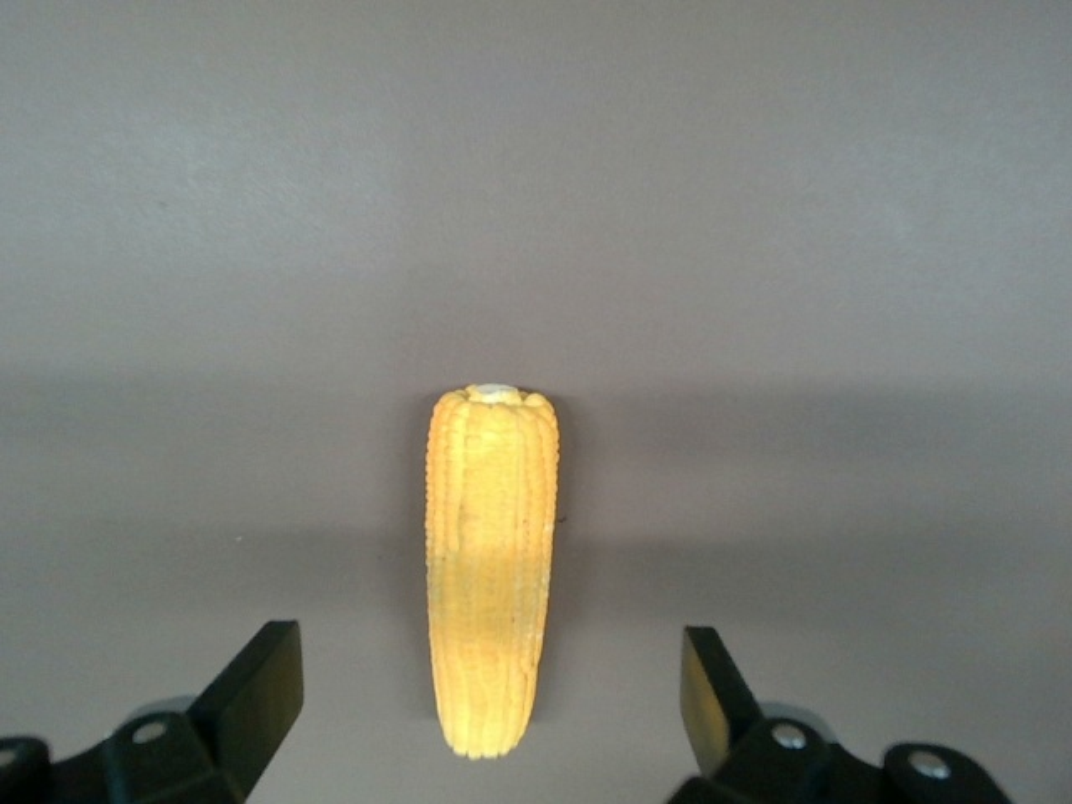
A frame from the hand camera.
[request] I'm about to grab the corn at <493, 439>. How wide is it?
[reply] 47mm
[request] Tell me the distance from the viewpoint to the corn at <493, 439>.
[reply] 232mm
